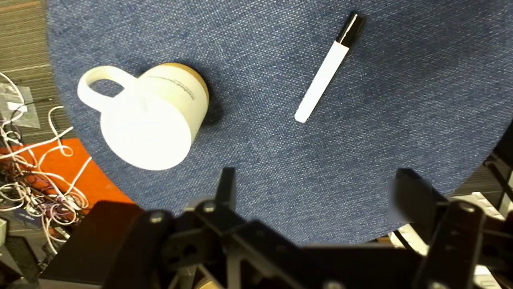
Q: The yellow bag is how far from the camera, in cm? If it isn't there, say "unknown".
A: unknown
Q: Determine the physical width of the cup. (Unit: cm)
If it isn't there, say "unknown".
A: 10.5
Q: The table seen at (289, 172) is how far from the camera, in cm? If it isn't there, say "unknown".
A: 44.2
